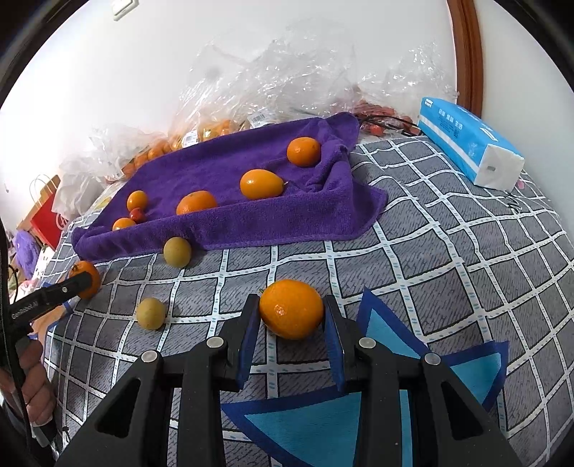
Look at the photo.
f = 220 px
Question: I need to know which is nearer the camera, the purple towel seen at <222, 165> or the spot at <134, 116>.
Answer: purple towel seen at <222, 165>

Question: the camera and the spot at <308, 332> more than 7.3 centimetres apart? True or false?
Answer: True

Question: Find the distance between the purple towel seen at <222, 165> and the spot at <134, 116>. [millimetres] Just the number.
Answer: 423

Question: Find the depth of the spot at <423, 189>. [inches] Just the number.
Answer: 7.3

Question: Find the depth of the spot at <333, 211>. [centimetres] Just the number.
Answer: 15.6

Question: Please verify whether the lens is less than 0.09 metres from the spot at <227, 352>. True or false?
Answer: True

